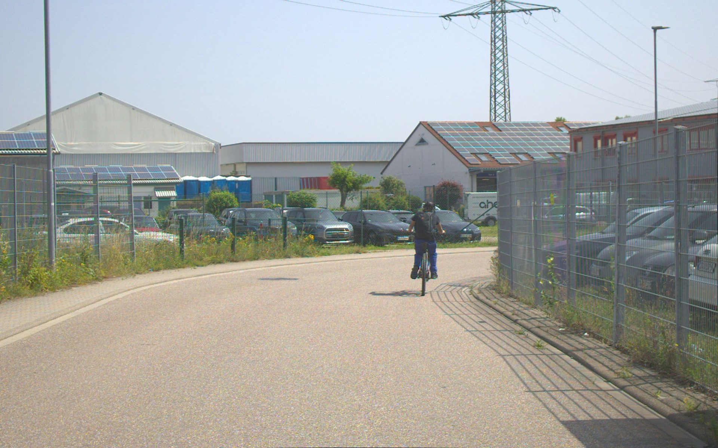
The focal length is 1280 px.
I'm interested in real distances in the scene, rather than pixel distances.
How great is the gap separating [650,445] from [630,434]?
45 cm

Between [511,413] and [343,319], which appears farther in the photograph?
[343,319]

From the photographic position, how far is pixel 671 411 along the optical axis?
931cm

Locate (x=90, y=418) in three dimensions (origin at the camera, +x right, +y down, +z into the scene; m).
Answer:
(-1.84, 1.37, 8.87)

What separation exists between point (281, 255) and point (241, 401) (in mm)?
23573

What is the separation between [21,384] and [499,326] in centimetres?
700

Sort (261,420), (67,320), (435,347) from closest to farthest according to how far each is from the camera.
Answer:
(261,420) < (435,347) < (67,320)

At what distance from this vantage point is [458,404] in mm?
9820

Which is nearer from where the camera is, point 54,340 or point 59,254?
point 54,340

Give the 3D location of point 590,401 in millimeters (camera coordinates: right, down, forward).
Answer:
(1805, 1400, 9890)

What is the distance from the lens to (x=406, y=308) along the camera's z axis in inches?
737

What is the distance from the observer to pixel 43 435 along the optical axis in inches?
325

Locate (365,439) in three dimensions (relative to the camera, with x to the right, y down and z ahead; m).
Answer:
(0.05, 1.41, 8.22)

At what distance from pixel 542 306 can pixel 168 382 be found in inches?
342

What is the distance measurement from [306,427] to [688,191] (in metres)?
3.97

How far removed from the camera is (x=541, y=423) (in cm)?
887

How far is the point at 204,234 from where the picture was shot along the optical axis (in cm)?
3100

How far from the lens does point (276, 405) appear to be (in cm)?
956

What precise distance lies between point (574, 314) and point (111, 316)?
19.9 feet

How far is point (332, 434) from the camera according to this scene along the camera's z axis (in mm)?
8426

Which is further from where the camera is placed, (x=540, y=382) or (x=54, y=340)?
(x=54, y=340)

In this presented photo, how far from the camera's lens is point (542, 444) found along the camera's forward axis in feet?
26.8

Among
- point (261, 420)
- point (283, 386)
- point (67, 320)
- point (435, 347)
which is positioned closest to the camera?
point (261, 420)
